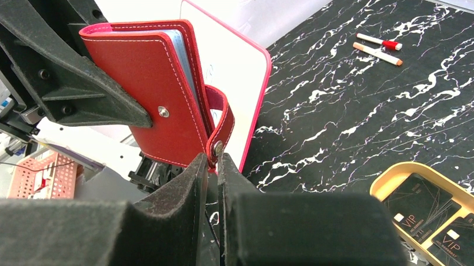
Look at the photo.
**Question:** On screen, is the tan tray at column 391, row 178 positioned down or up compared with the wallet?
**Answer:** down

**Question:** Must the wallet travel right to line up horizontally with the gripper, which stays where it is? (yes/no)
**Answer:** yes

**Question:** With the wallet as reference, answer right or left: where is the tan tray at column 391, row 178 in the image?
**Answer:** right

